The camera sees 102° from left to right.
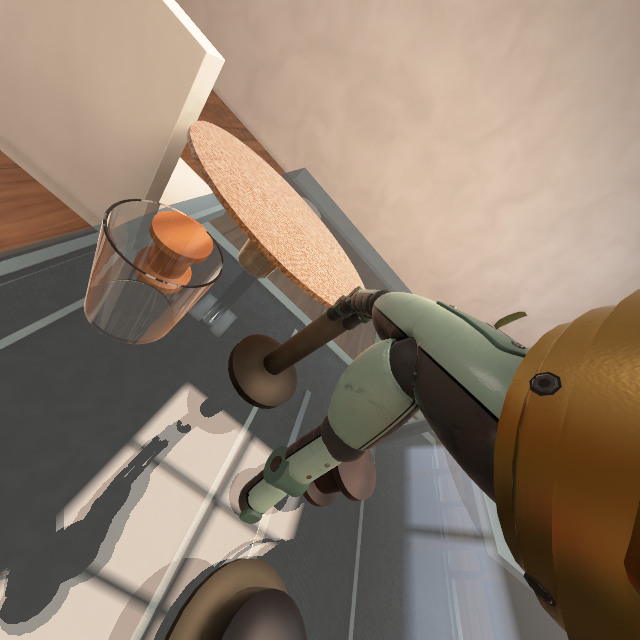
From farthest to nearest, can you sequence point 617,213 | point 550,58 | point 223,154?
point 617,213 → point 550,58 → point 223,154

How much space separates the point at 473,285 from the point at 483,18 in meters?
2.31

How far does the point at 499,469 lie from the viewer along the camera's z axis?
0.04 m

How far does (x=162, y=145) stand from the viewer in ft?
1.50

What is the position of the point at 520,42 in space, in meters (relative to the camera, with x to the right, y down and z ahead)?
(1.572, -2.176, 2.014)

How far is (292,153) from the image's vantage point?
2.80 m

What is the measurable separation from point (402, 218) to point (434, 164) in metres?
0.57

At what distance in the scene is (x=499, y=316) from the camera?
3.28 meters

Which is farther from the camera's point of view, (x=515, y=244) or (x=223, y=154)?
(x=515, y=244)

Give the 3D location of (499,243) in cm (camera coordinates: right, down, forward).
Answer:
(197.1, -84.0, 282.0)

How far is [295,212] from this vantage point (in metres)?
0.52

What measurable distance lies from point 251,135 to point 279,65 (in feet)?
2.11

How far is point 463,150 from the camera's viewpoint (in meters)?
2.46

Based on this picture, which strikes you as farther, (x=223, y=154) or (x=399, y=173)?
(x=399, y=173)

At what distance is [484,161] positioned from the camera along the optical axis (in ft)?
8.09

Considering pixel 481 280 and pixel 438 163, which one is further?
pixel 481 280

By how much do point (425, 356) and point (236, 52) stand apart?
141.00 inches

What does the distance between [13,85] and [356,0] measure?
2.85m

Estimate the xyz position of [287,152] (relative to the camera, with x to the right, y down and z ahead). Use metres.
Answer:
(-0.355, -1.830, 2.807)

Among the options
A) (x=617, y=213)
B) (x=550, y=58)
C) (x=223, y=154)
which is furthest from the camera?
(x=617, y=213)

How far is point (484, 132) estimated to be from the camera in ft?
7.71

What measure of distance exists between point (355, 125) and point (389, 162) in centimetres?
48.5

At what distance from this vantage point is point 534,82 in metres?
2.11
